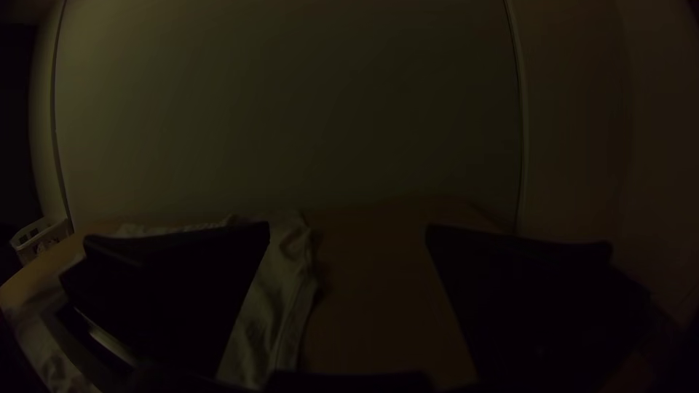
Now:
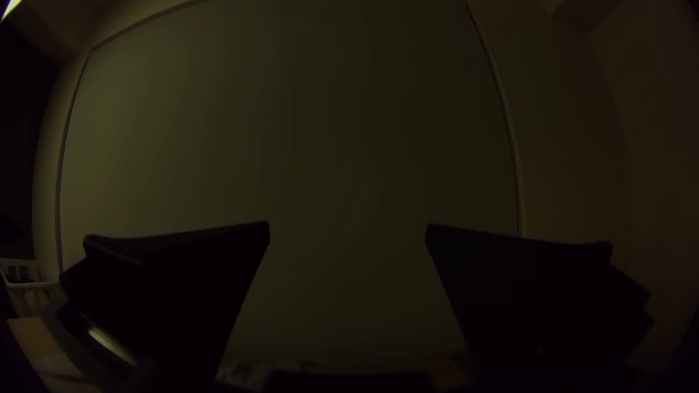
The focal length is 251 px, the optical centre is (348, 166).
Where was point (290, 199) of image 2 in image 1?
[279, 30]
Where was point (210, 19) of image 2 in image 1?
out of view
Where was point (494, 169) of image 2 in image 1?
[486, 10]
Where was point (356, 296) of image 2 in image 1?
[352, 122]
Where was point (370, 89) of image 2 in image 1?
out of view
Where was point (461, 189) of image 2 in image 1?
[454, 21]
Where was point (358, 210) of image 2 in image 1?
[349, 34]
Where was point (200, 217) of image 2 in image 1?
[191, 70]
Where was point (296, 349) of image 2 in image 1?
[294, 194]
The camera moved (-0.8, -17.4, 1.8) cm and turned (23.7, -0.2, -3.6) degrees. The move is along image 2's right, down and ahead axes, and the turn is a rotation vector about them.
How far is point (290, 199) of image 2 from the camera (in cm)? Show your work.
Match in image 1: (279, 30)
Lens distortion: too large to triangulate
Depth by eye ≈ 57.7 cm
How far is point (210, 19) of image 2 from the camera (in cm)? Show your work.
Match in image 1: out of view, so can't triangulate
Depth by eye ≈ 68.2 cm
